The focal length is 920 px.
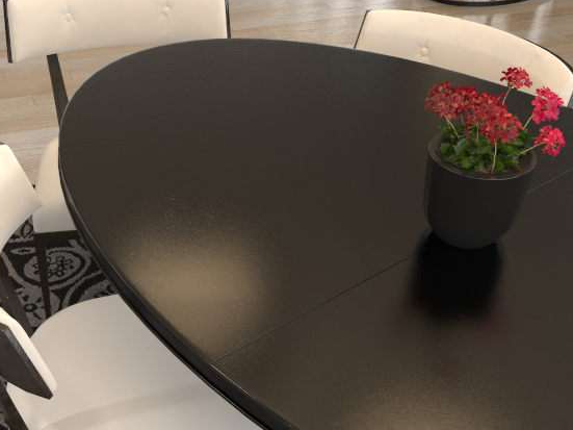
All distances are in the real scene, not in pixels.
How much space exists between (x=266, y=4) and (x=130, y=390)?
331 centimetres

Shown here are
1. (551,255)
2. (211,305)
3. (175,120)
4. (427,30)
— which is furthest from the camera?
(427,30)

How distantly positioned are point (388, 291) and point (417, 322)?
93 mm

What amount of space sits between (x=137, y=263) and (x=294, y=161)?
475mm

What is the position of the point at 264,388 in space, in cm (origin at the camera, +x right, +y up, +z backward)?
(-3, -26, -139)

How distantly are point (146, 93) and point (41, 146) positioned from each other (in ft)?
4.83

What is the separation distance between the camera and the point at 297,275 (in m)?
1.64

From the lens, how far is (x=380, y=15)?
102 inches

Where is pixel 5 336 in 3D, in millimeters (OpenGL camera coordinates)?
(-453, -192, -1443)

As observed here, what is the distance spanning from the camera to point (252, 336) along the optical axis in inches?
58.8

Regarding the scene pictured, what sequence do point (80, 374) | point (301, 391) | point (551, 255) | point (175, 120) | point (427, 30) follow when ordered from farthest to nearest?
point (427, 30) → point (175, 120) → point (80, 374) → point (551, 255) → point (301, 391)

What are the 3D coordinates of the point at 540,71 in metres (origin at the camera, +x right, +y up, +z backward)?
(0.61, 0.34, -2.38)

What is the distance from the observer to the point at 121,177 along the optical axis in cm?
189

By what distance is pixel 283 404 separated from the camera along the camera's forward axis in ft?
4.48

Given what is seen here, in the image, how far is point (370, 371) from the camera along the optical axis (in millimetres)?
1438

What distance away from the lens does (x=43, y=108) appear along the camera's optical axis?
3.81m

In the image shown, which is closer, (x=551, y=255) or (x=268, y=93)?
(x=551, y=255)

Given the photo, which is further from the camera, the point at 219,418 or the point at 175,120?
the point at 175,120

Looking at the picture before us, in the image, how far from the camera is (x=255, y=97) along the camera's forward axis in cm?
222

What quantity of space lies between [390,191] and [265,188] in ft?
0.82

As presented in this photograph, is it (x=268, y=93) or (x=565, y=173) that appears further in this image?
(x=268, y=93)

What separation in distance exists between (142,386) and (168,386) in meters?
0.05

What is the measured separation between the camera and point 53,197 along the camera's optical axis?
8.05 ft
